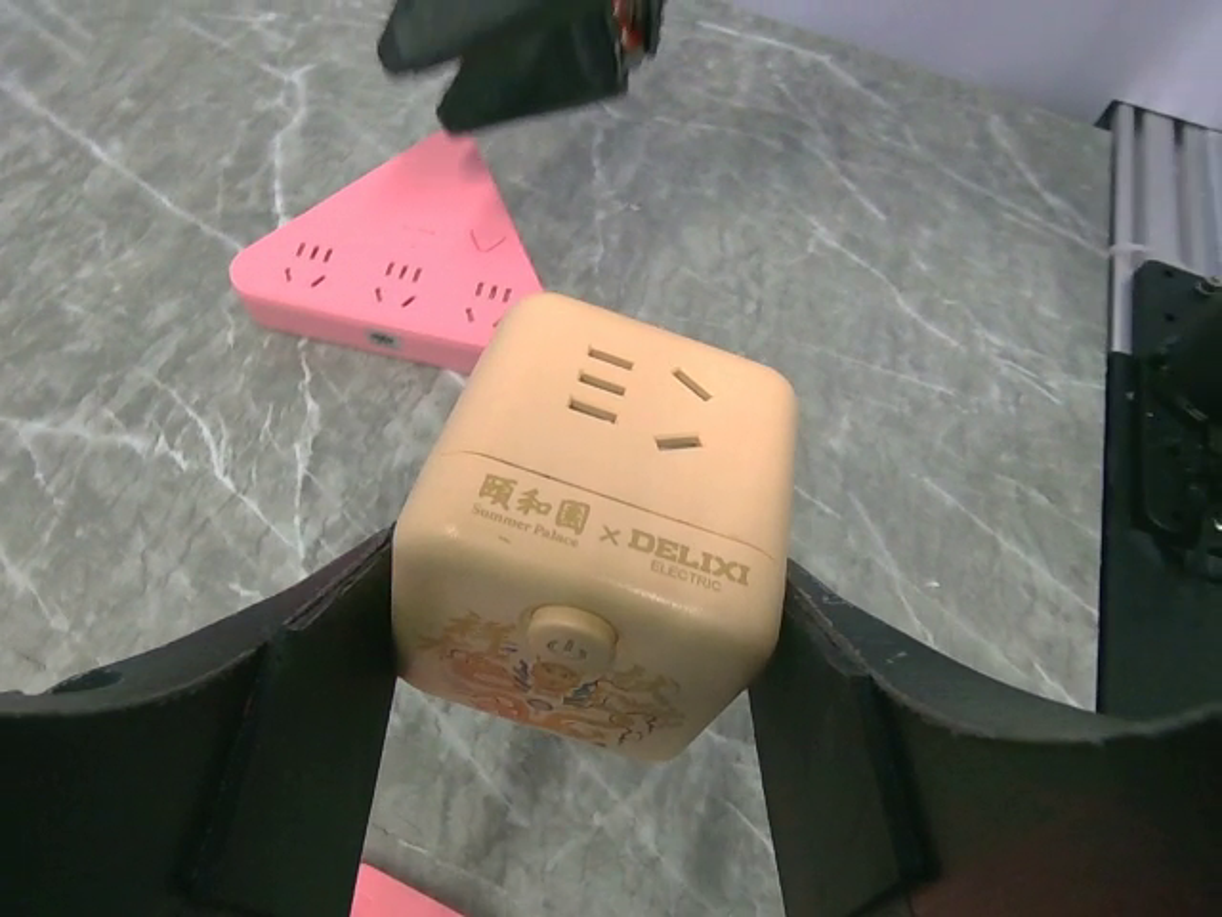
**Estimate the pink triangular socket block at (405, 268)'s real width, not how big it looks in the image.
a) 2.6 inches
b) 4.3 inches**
b)

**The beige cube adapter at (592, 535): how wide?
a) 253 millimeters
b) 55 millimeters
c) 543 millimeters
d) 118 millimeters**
b)

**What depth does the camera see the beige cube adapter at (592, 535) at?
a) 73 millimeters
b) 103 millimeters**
b)

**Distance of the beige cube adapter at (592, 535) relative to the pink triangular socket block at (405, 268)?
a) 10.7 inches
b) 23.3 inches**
a)

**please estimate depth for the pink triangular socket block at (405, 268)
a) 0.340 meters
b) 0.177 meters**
a)

